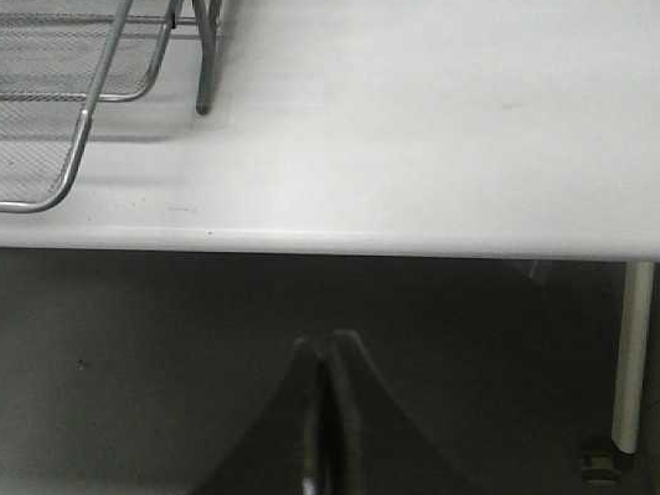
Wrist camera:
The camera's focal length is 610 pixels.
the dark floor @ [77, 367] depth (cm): 119
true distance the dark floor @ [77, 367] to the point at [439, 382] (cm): 69
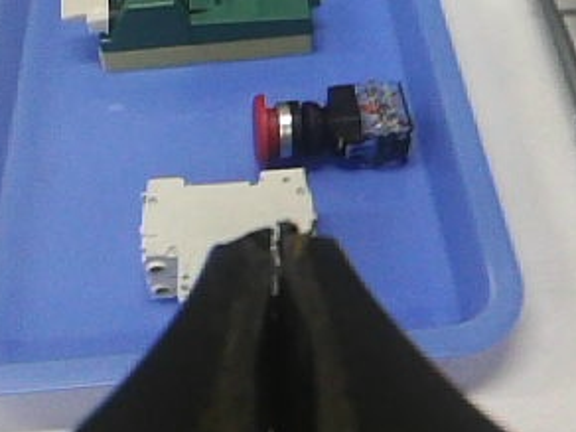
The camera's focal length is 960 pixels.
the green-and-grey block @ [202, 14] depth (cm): 52
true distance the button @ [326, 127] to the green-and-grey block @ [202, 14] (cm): 10
